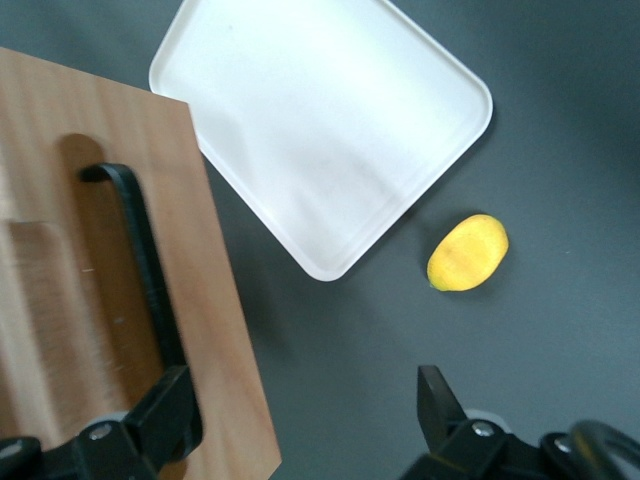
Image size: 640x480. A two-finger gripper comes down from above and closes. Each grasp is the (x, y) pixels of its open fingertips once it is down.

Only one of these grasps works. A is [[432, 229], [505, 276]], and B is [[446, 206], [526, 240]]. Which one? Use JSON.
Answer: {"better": "A", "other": "slips"}

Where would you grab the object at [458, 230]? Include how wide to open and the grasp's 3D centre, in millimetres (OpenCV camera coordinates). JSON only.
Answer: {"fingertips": [[434, 233], [502, 275]], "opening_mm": 76, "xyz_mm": [142, 13, 383]}

